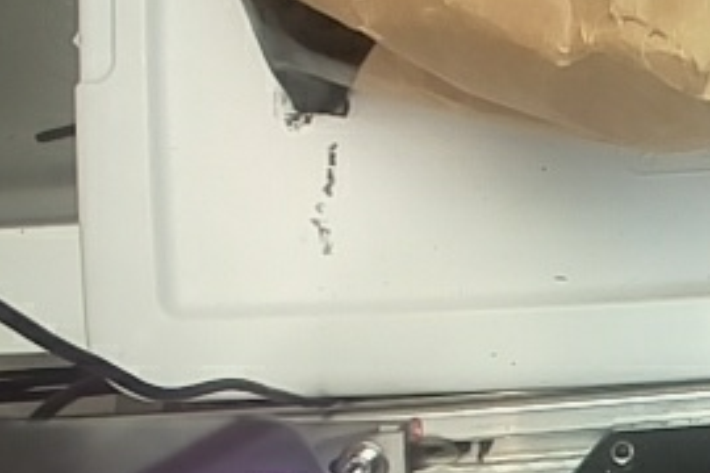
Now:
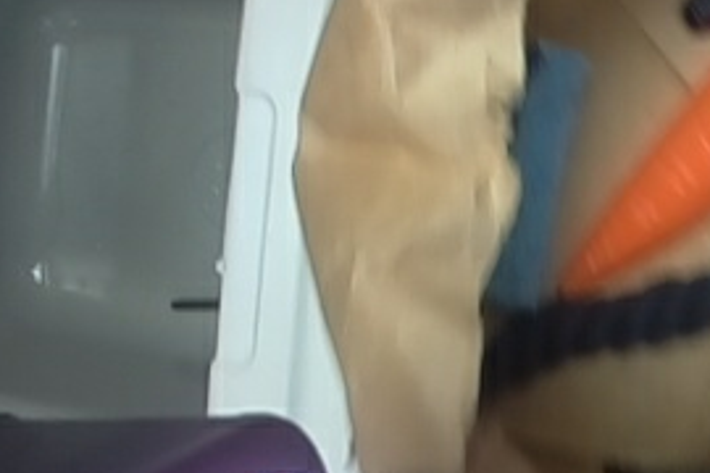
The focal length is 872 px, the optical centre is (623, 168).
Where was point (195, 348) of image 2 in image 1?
[64, 158]
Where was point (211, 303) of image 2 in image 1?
[75, 127]
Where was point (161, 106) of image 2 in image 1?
out of view
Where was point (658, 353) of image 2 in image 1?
out of view
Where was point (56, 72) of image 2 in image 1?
out of view
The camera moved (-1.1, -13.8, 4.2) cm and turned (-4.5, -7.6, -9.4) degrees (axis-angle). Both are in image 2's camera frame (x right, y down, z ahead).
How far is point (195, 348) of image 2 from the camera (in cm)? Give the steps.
In image 1: (64, 158)
Lens distortion: too large to triangulate
Estimated depth ≈ 35.0 cm
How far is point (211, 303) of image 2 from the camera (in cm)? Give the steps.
In image 1: (75, 127)
Lens distortion: too large to triangulate
Estimated depth ≈ 35.1 cm
